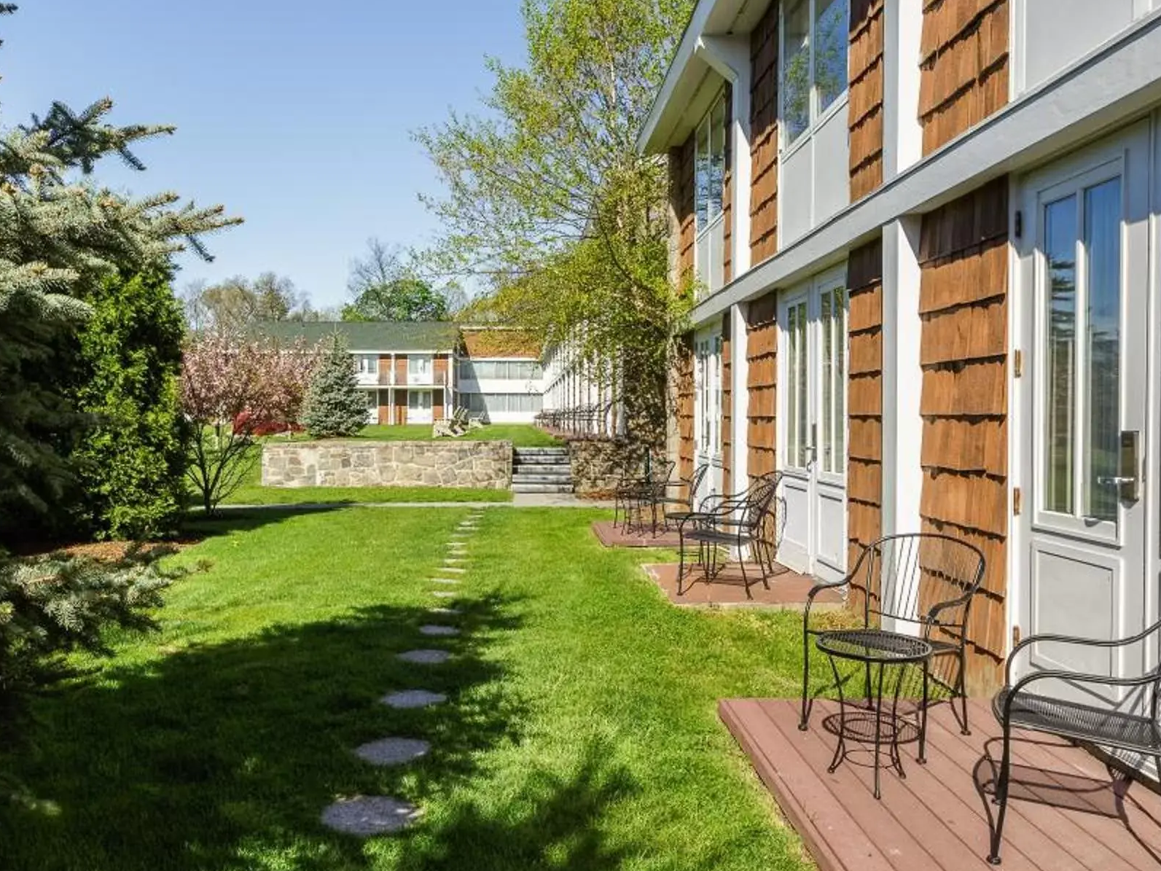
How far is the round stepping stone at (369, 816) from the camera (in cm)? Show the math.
Edges: (320, 816), (417, 816)
Real span ≈ 37.2 cm
Span in the image = 417 - 320 = 97 px
Focal length ≈ 960 px
Distance from the camera = focal length · real span / span in the image = 960 · 37.2 / 97 = 368.2 cm
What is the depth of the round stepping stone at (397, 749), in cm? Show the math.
Edges: (354, 751), (428, 751)
Real span ≈ 33.9 cm
Span in the image = 428 - 354 = 74 px
Distance from the camera = focal length · real span / span in the image = 960 · 33.9 / 74 = 439.8 cm
